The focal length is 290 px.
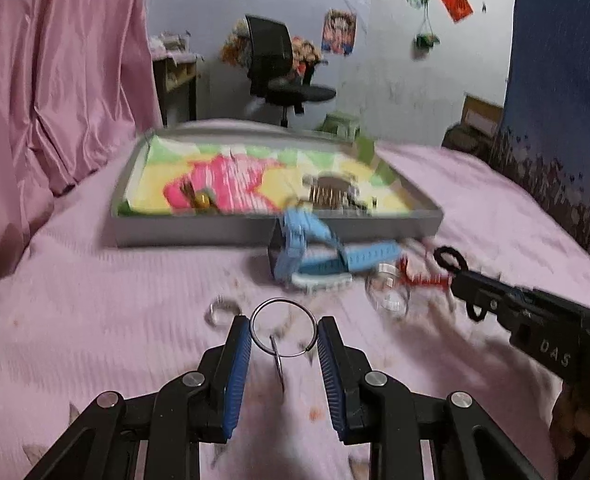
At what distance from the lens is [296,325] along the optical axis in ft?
0.570

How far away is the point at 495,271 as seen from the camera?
27.8 centimetres

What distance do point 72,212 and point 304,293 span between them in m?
0.259

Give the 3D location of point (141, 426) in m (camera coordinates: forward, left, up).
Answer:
(0.055, 0.039, -0.048)

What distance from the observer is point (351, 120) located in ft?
6.421

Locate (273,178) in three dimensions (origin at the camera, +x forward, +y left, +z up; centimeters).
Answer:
(36.2, 2.7, 7.8)

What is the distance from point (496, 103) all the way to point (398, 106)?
1.269 metres

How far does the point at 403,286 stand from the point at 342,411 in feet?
0.642

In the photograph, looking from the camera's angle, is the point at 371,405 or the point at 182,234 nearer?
the point at 371,405

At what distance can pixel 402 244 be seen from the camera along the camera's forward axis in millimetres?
297

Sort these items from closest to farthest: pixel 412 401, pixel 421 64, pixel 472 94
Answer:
pixel 412 401, pixel 421 64, pixel 472 94

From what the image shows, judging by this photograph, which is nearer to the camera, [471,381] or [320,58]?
[471,381]

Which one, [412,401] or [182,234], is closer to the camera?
[412,401]

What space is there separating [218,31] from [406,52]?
1485 mm

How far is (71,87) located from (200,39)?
1429 millimetres

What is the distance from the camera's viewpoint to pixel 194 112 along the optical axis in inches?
73.94

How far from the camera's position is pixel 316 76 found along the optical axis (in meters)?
1.950

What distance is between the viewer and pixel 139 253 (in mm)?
206

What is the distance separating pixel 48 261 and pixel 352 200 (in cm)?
30.1

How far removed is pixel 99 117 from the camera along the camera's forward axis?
0.680 metres

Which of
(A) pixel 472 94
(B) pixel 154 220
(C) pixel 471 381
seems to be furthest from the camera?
(A) pixel 472 94

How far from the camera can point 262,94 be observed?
161.0 centimetres

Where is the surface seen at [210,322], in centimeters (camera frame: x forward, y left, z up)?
(15.7, 4.8, -4.8)
